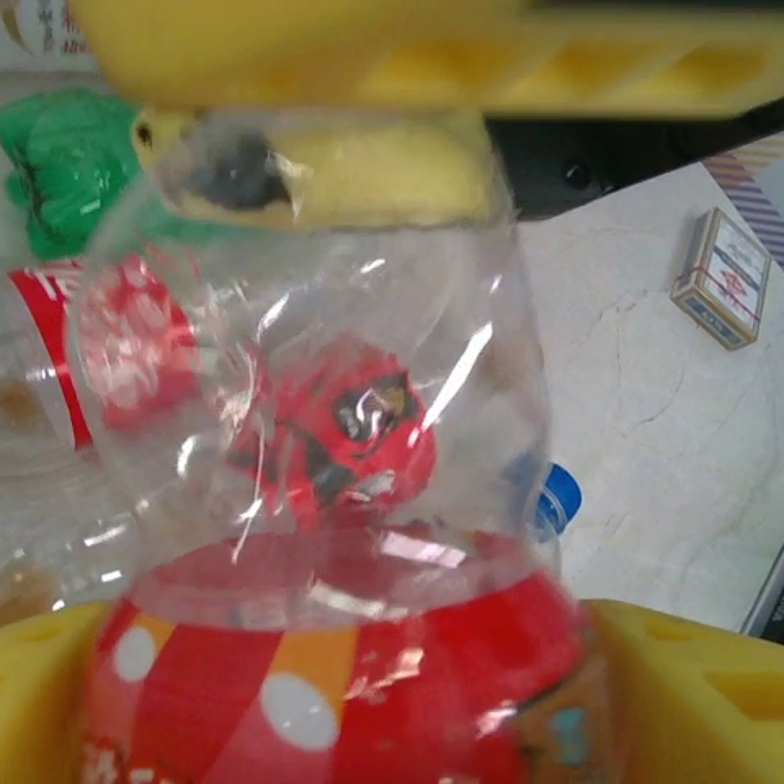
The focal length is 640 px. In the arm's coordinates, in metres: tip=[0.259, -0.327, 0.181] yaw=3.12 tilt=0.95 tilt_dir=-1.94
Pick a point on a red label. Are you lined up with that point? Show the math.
Red label: at (48, 286)
Spot straight below the gripper: (350, 636)
Error right in the picture ~ -0.053 m
Error up in the picture ~ 0.102 m
Picture right, in the arm's axes = (cos(yaw), sin(yaw)) = (cos(3.12), sin(3.12)) = (-1.000, 0.022)
Picture up, in the arm's axes = (-sin(yaw), cos(yaw)) = (-0.022, -1.000)
Move = error right * picture right + error up * picture up = -0.053 * (-1.000, 0.022) + 0.102 * (-0.022, -1.000) = (0.051, -0.103) m
Goal = tip + move = (0.259, -0.327) + (0.051, -0.103) = (0.310, -0.430) m
Distance to move = sqrt(0.051**2 + (-0.103)**2) = 0.115 m
Lined up (within 0.02 m)? 0.115 >= 0.02, so no
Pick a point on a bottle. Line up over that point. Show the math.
Bottle: at (0, 551)
Spot straight below the gripper: (350, 636)
Error right in the picture ~ -0.055 m
Error up in the picture ~ 0.034 m
Picture right, in the arm's axes = (cos(yaw), sin(yaw)) = (cos(3.12), sin(3.12)) = (-1.000, 0.022)
Picture up, in the arm's axes = (-sin(yaw), cos(yaw)) = (-0.022, -1.000)
Move = error right * picture right + error up * picture up = -0.055 * (-1.000, 0.022) + 0.034 * (-0.022, -1.000) = (0.054, -0.035) m
Goal = tip + move = (0.259, -0.327) + (0.054, -0.035) = (0.313, -0.362) m
Distance to move = sqrt(0.054**2 + (-0.035)**2) = 0.064 m
Lined up before moving (within 0.02 m)? 0.064 >= 0.02, so no
